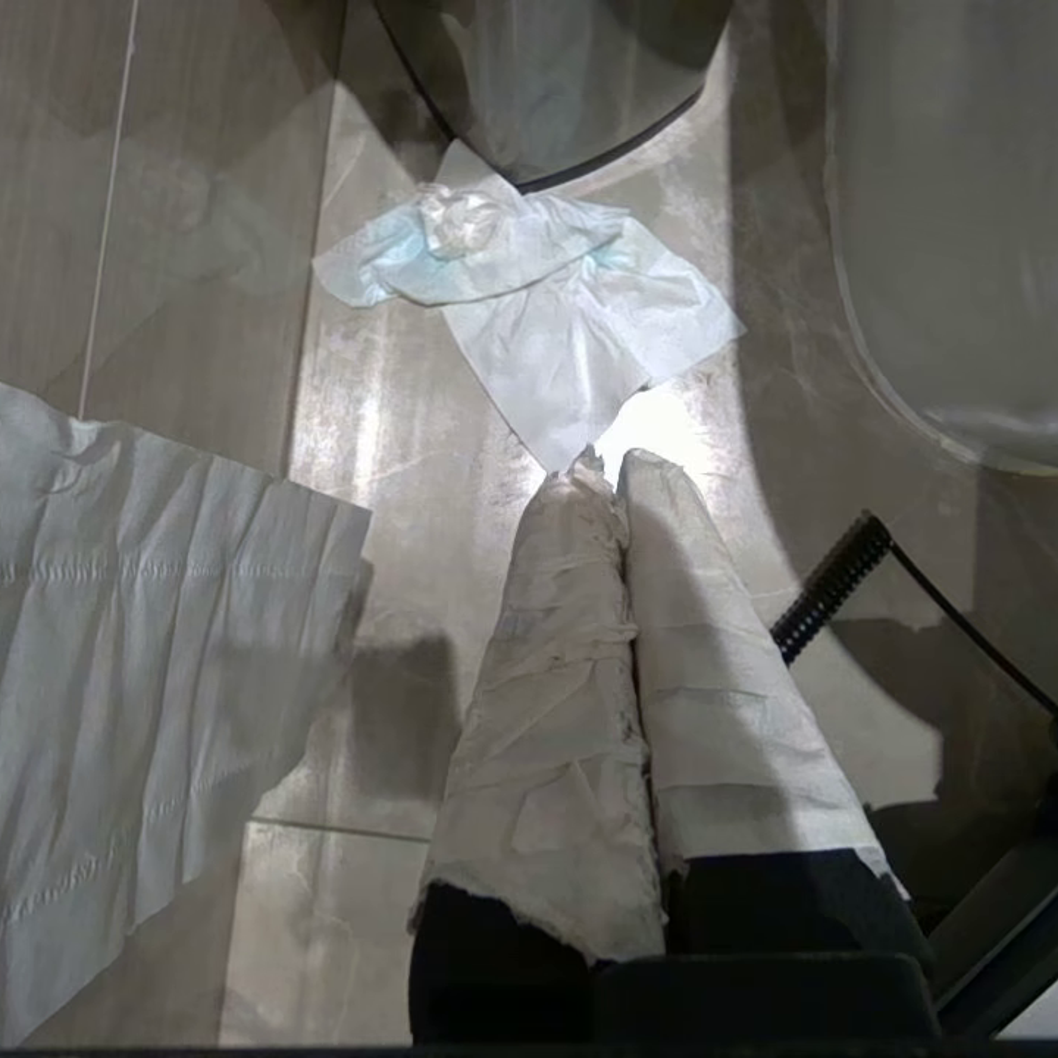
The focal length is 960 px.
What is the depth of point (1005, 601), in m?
0.620
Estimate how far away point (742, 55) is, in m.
0.648
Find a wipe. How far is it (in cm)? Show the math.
Pixel: (581, 310)
Endpoints: (472, 366), (601, 206)
Span in the image = √((601 − 472)² + (366 − 206)²) = 206 px
True span ≈ 13.5 cm
Distance = focal length × true span / span in the image = 960 × 13.5 / 206 = 62.9 cm
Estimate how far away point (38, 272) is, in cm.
32.2
